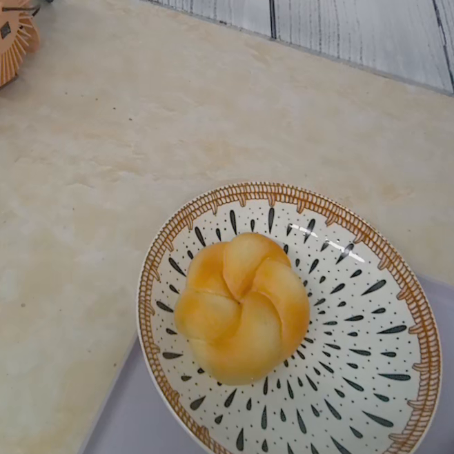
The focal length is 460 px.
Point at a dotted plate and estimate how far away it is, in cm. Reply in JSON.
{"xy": [319, 429], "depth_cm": 28.2}
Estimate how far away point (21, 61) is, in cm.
47.6
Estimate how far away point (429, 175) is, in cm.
44.0
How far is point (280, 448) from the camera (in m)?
0.272
